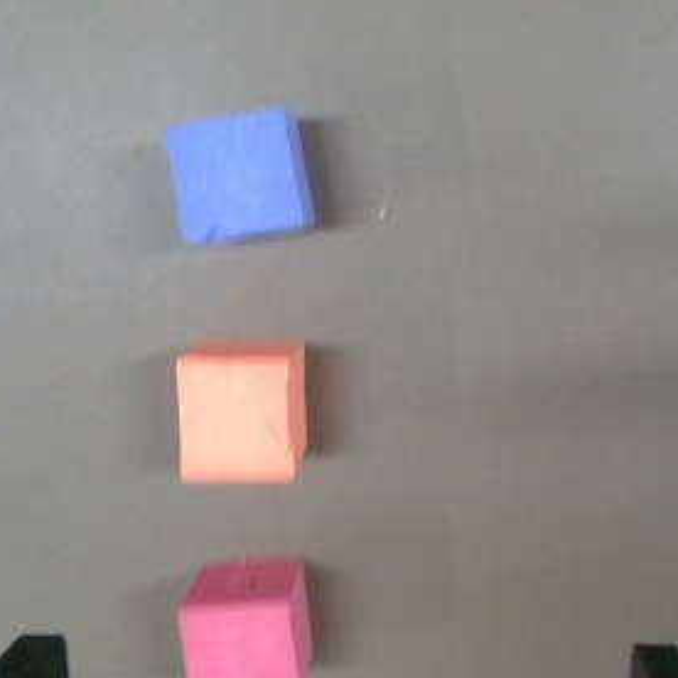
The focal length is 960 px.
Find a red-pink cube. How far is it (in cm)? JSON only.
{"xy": [246, 607], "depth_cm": 50.6}
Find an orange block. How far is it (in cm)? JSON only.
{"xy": [241, 386], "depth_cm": 48.5}
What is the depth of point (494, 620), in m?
0.566
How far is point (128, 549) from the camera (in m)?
0.560
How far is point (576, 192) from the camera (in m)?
0.527
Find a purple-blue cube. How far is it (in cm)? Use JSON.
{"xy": [241, 185], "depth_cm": 47.0}
